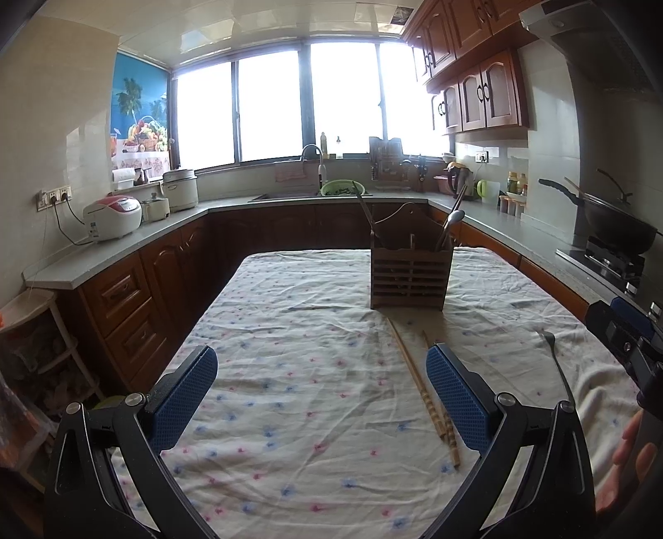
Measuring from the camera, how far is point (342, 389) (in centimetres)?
29.2

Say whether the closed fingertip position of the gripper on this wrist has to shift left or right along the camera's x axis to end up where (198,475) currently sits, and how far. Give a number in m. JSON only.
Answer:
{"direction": "left", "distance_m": 0.121}

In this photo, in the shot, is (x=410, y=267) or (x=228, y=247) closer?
(x=410, y=267)

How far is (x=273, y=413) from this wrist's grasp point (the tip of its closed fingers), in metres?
0.190

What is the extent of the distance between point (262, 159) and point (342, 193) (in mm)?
883

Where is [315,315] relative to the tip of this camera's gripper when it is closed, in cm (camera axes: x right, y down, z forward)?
(-0.6, 4.2, 31.8)

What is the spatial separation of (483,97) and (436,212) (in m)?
0.762

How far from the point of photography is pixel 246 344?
15.01 inches

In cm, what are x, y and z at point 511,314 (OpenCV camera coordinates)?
(37.4, 8.3, 38.7)

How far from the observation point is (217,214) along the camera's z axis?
1559 mm

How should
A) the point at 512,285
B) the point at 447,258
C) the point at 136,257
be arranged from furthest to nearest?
the point at 136,257
the point at 512,285
the point at 447,258

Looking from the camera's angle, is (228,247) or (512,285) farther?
(228,247)

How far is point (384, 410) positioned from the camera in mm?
256

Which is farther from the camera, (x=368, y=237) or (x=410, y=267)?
(x=368, y=237)

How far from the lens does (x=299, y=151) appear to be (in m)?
2.084

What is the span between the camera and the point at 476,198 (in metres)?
1.461

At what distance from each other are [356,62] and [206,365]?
2544 mm

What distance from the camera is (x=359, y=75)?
176.7 centimetres

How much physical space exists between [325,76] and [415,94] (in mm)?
824

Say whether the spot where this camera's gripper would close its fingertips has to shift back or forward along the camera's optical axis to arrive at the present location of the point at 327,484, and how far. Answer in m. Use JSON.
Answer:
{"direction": "forward", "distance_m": 0.046}

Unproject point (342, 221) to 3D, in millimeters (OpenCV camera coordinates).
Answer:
(141, -309, 1543)

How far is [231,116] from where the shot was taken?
1.954 m

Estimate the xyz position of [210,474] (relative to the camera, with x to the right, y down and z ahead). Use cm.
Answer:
(-10.7, 20.1, 17.7)

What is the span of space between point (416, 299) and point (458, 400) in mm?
389

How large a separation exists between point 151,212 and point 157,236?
0.373 meters

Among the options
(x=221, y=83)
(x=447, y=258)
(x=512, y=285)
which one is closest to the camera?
(x=447, y=258)

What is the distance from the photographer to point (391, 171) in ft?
5.758
